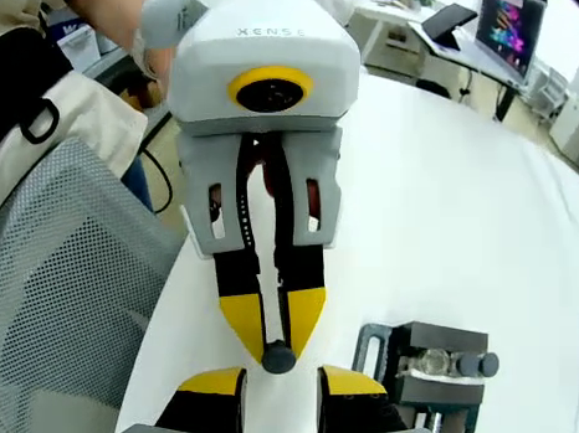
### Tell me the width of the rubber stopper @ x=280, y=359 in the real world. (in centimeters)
1.7 cm wide.

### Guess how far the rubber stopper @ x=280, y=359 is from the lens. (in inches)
About 5.1 in from the camera.

